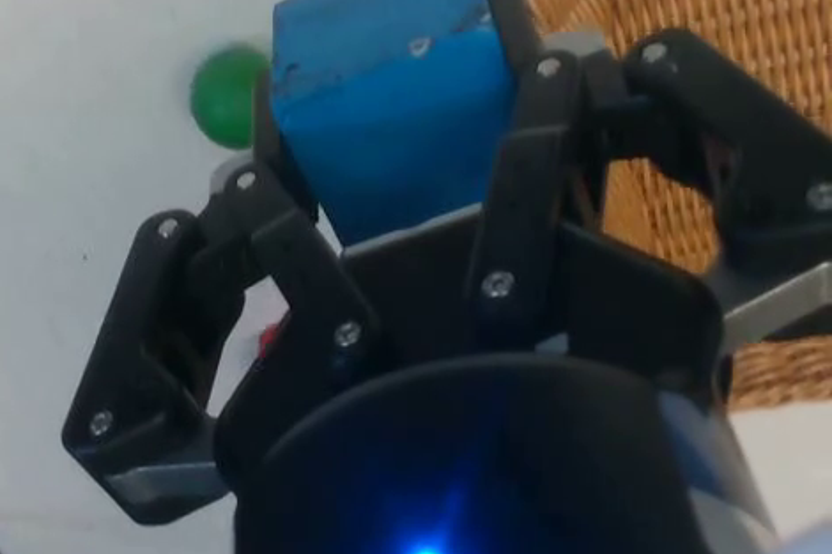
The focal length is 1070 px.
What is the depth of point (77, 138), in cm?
51.0
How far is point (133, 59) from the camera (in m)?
0.479
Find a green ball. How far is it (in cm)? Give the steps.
Position in the image: (223, 82)
Edge pixels: (214, 143), (237, 44)
Span in the image = √((237 − 214)² + (143 − 44)²) = 102 px
Real span ≈ 4.3 cm
Distance = focal length × real span ÷ span in the image = 1070 × 4.3 ÷ 102 = 45.1 cm
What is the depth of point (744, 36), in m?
0.434
